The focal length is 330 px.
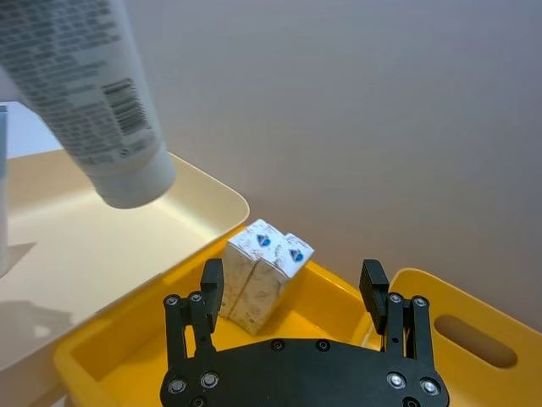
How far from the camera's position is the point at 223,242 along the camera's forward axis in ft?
1.207

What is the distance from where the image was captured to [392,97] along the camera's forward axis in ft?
1.045

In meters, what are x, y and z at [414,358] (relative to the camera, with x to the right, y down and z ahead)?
(0.054, 0.059, 0.126)

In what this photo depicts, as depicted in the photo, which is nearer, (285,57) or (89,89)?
(89,89)

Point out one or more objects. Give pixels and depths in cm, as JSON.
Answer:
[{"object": "cartons", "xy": [262, 270], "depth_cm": 31.8}]

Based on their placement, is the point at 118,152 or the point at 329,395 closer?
the point at 329,395

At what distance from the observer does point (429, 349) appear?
5.06 inches

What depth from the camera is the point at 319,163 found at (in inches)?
15.00

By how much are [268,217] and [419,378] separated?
34.1 centimetres

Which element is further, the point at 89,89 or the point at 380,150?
the point at 380,150

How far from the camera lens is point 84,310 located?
33.2 cm

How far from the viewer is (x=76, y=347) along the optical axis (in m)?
0.230

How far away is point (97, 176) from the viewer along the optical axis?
0.607ft

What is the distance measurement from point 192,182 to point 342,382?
0.409 meters

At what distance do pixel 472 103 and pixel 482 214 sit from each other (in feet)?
0.337

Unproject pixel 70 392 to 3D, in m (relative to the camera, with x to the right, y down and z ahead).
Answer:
(-0.128, 0.119, 0.209)

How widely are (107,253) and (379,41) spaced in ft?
1.243

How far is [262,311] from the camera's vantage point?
337 millimetres
